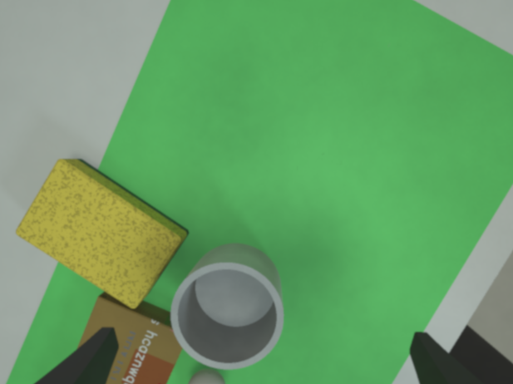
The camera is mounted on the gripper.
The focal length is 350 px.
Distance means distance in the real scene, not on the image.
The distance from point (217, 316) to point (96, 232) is 10.7cm.
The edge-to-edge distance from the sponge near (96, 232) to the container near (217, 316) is 1.7cm.
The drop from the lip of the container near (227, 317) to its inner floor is 4.9cm.
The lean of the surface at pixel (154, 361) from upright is 90°.
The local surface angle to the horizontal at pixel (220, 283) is 0°.
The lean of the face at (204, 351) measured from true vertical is 1°.
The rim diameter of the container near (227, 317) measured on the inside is 6.2cm.
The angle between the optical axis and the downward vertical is 6°.
